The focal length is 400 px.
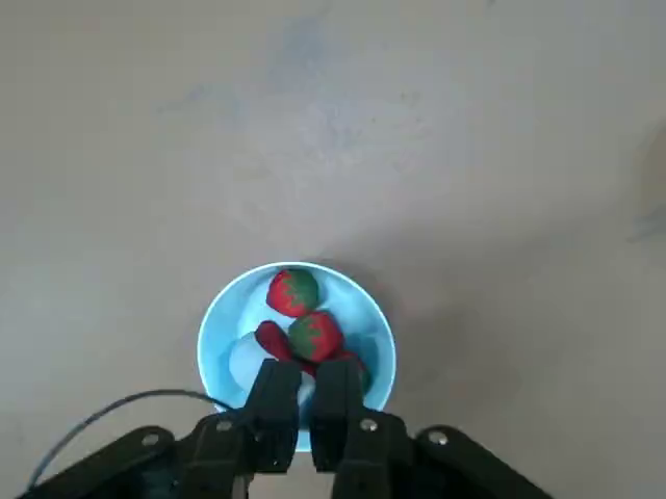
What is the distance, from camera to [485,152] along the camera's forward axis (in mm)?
266

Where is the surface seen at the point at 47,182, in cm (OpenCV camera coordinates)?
(-20.8, -5.2, 28.7)

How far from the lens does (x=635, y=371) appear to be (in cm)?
27.5

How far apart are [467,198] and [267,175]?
13.6 centimetres

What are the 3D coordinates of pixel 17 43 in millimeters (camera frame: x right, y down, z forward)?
(-221, -146, 278)

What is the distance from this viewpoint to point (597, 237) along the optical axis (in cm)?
26.7

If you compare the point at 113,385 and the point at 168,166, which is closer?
the point at 168,166

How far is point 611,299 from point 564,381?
0.211 feet

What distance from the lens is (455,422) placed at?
0.941ft

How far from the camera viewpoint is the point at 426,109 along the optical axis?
0.27 meters

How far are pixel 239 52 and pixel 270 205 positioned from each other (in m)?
0.10

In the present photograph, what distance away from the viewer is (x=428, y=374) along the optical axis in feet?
0.93

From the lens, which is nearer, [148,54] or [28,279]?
[148,54]

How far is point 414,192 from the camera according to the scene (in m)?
0.27

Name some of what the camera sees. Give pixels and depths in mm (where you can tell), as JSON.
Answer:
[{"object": "small round light-blue bowl", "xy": [220, 316], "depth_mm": 252}, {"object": "pale plastic spoon", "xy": [251, 359]}]

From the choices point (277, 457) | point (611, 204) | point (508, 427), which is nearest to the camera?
point (277, 457)

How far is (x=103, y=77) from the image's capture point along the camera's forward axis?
277mm

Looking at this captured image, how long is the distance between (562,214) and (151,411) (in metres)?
0.33
